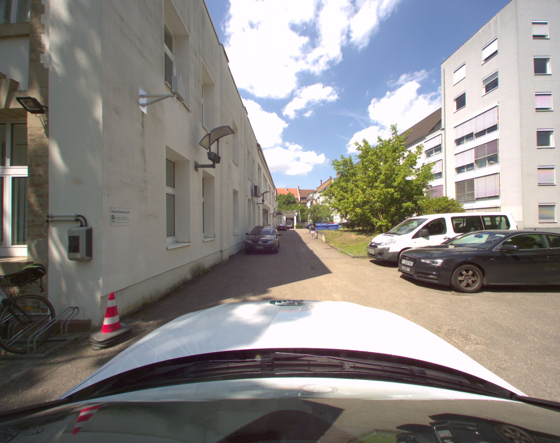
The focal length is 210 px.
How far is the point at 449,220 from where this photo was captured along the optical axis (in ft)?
24.1

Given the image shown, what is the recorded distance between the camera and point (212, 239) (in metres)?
7.42

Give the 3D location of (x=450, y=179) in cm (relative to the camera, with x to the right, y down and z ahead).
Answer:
(1924, -467, 2426)

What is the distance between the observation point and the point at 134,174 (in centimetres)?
369

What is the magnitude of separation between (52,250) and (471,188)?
29.8 m

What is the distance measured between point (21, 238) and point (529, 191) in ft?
93.9

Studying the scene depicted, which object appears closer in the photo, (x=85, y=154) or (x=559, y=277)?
(x=85, y=154)

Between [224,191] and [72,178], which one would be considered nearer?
[72,178]

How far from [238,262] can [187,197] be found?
3.66 meters

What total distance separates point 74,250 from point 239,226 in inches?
337

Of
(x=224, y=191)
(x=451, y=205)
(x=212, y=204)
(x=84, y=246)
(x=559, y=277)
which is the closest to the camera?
(x=84, y=246)

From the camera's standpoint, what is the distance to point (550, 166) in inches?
686

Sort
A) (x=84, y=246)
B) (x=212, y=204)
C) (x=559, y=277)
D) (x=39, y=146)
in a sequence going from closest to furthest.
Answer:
(x=84, y=246)
(x=39, y=146)
(x=559, y=277)
(x=212, y=204)

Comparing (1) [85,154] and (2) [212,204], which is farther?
(2) [212,204]

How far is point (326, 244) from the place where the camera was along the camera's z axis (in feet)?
52.1

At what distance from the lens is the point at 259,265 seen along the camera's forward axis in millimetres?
7746

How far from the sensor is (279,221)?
59.9m

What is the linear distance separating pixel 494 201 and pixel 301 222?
52.3 metres

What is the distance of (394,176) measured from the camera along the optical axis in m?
14.9

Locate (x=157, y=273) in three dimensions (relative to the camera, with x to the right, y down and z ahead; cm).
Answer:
(-260, 107, 431)

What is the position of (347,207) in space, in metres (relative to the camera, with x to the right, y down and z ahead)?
(5.59, -1.14, 18.46)

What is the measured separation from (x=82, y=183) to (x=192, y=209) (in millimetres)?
2905

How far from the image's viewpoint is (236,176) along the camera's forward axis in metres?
11.1
